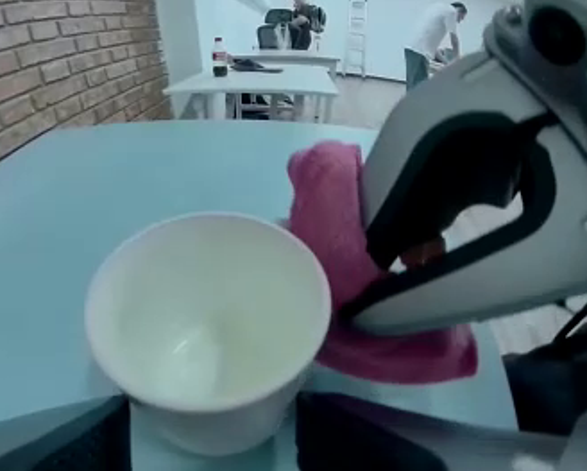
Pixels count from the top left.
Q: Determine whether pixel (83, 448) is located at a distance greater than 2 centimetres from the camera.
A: yes
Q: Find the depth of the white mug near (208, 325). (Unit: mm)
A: 79 millimetres
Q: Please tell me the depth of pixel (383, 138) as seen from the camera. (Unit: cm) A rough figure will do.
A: 12 centimetres
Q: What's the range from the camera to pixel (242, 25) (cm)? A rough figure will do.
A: 255 centimetres
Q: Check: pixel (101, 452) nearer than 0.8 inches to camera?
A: no
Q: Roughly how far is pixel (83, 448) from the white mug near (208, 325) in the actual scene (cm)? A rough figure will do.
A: 5 centimetres
